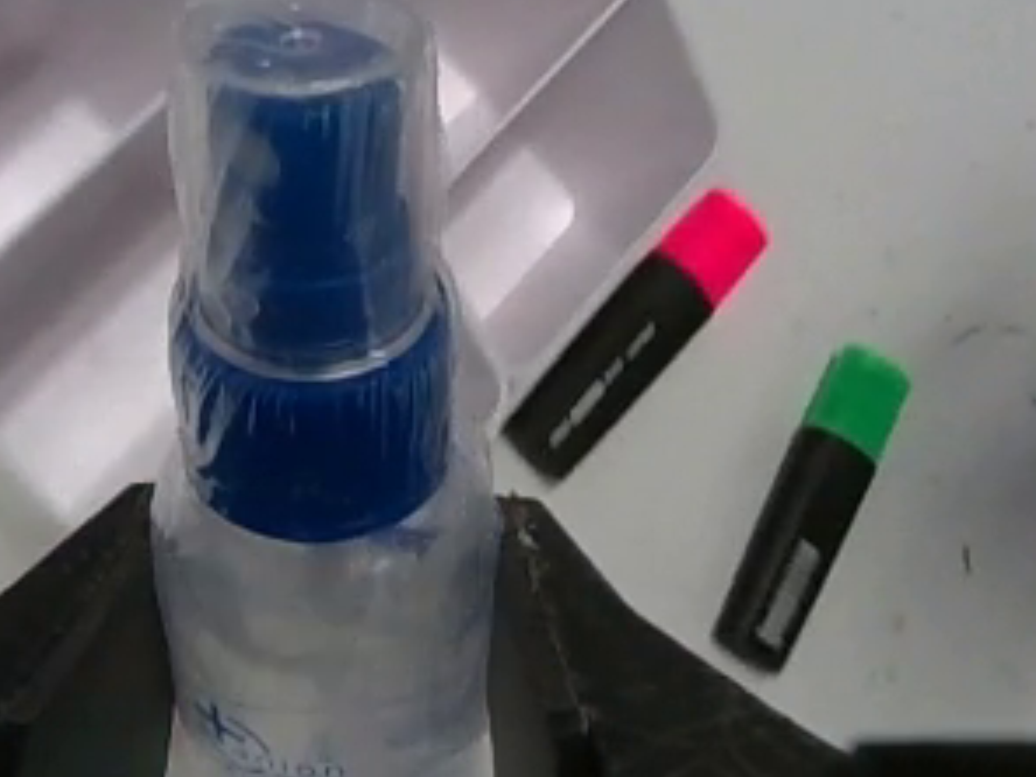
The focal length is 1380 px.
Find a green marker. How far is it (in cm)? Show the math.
Pixel: (848, 425)
Edges: (742, 656), (878, 356)
Apparent span = sqrt((878 - 742)^2 + (656 - 356)^2) = 329 px
Physical span ≈ 10.5 cm
Depth = focal length * physical span / apparent span = 1380 * 10.5 / 329 = 44.0 cm
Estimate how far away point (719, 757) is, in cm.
7.8
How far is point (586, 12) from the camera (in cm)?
34.4
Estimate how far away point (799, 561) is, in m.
0.407
